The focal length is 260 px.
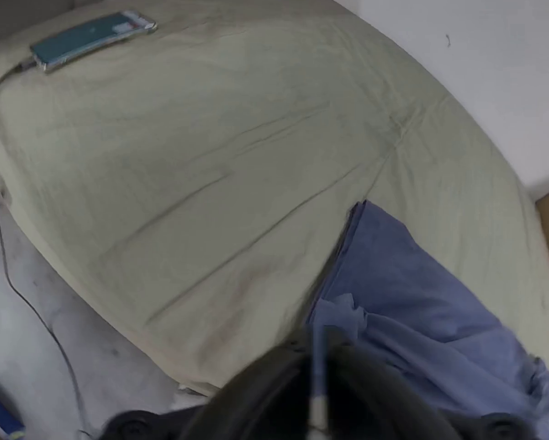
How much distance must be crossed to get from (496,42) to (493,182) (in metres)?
0.646

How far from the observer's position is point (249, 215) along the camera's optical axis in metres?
0.200

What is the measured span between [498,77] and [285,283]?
1187mm

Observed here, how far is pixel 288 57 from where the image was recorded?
35.0 centimetres

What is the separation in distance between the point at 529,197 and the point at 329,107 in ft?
4.005

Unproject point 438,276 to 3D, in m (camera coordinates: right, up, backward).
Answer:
(0.178, -0.065, -0.243)

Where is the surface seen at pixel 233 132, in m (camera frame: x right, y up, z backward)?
(-0.040, 0.080, -0.233)

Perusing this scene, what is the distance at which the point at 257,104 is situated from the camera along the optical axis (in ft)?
0.877

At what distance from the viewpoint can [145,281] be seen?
0.148 m

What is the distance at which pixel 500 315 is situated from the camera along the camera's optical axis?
0.929 feet

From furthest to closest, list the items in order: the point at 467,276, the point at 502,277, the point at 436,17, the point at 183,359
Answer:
the point at 436,17 > the point at 502,277 > the point at 467,276 > the point at 183,359

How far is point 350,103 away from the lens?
1.162 feet

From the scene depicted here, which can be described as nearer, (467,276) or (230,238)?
(230,238)

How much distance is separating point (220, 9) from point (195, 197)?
39.6 cm

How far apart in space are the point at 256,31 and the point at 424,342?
48.9 centimetres

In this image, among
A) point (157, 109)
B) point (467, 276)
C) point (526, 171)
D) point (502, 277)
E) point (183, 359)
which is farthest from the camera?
point (526, 171)

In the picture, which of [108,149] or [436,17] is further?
[436,17]

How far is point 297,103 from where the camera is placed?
29.8cm

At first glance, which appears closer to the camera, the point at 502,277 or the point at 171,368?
the point at 171,368

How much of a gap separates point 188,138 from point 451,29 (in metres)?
1.105

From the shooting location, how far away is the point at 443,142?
46.4cm

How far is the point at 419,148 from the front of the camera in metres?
0.390

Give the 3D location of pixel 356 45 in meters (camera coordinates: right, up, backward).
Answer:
(0.188, 0.441, -0.536)
